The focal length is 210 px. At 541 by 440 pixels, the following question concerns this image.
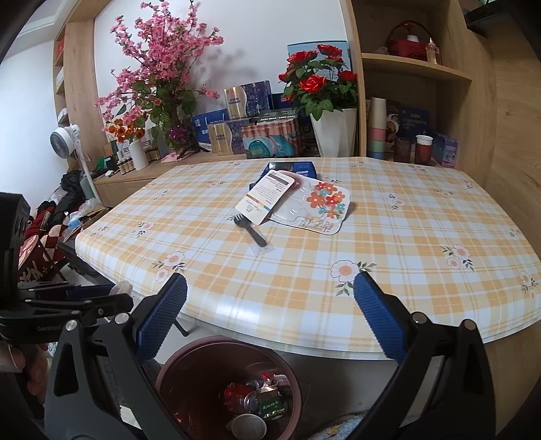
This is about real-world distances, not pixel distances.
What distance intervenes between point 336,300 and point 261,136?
630 millimetres

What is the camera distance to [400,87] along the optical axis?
26.27 inches

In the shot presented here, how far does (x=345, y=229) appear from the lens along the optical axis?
328 millimetres

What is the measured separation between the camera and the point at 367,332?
0.593 ft

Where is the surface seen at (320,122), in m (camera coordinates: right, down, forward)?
(0.161, -0.311, 0.627)

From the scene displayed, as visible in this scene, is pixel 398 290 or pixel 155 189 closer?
pixel 398 290

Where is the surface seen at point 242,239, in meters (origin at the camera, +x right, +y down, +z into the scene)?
(-0.047, 0.038, 0.344)

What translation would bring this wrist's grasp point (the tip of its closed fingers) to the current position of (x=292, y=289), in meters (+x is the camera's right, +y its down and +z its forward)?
(0.025, 0.053, 0.116)

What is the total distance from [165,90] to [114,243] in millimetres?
905

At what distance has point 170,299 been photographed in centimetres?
8.7

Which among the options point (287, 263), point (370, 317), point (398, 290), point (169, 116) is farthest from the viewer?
point (169, 116)

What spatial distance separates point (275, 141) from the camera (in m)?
0.70

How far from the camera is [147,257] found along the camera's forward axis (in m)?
0.33

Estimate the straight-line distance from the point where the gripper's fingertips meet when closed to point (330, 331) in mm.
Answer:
125

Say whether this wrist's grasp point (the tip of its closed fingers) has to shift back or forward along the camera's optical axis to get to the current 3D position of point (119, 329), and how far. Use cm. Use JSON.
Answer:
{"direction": "back", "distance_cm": 7.5}

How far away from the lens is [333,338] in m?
0.19

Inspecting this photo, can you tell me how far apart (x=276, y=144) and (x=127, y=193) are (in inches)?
42.03

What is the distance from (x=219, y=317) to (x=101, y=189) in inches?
68.81

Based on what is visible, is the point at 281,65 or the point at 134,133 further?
the point at 134,133

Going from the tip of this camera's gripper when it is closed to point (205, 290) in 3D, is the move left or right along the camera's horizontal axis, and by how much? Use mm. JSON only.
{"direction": "left", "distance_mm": 90}

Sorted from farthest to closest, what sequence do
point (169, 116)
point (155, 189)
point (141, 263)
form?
point (169, 116), point (155, 189), point (141, 263)

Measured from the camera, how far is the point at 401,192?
41.0 cm

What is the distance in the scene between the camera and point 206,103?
42.00 inches

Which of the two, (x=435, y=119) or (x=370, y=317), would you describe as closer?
(x=370, y=317)

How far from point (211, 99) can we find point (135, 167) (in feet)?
2.21

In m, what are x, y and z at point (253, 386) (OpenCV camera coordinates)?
(-0.046, 0.442, 0.412)

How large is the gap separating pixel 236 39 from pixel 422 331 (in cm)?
125.6
